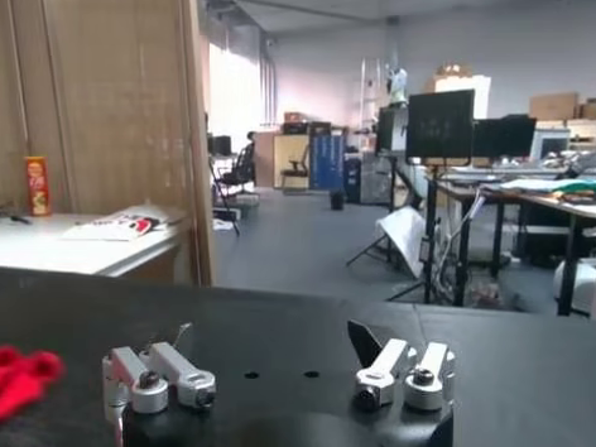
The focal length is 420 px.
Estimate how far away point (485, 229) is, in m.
4.067
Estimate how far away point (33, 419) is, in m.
0.383
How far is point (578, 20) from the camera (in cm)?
560.4
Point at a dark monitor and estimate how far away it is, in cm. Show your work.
Pixel: (440, 121)
Opposite edges: (408, 122), (473, 125)
Span in pixels = sqrt((473 - 408)**2 + (125 - 122)**2) = 65 px
Real span ~ 31.3 cm
Distance = focal length * real span / span in pixels = 420 * 31.3 / 65 = 202.2 cm
